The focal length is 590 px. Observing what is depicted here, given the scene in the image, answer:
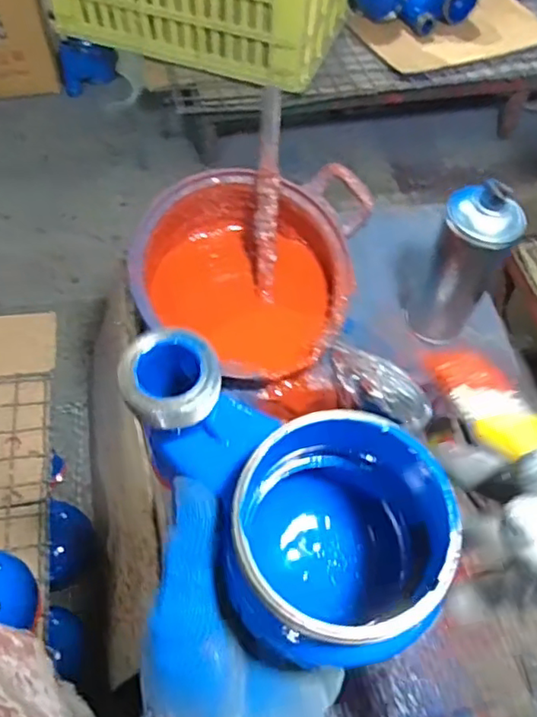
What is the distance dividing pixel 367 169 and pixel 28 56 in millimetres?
730

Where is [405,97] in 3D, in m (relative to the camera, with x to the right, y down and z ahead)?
(0.257, -0.489, 1.108)

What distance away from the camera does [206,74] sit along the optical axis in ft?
3.631

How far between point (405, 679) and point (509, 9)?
1318 millimetres

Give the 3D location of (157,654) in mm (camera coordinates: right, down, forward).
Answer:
(-44, 117, 234)

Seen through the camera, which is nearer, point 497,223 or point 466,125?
point 497,223

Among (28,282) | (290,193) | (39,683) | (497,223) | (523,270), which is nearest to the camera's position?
(39,683)

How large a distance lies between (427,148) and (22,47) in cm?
85.3

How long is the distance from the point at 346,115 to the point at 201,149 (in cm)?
35.8

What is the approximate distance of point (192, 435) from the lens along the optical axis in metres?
0.259

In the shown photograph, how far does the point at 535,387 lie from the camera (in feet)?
3.042

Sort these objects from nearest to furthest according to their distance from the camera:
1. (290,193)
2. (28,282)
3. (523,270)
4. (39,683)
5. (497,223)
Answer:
(39,683) → (497,223) → (290,193) → (523,270) → (28,282)

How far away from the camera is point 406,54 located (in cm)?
117.8

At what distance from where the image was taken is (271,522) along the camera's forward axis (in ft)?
0.946

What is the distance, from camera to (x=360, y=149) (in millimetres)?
1237

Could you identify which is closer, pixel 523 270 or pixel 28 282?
pixel 523 270

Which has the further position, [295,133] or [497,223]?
[295,133]

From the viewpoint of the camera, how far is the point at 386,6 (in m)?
1.217

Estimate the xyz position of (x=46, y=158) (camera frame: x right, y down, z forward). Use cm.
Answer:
(-44.0, -39.5, 117.7)

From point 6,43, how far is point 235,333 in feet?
3.216

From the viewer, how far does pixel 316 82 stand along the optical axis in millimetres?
1105

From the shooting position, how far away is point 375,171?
3.957 ft

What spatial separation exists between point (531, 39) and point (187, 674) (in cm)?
137.5
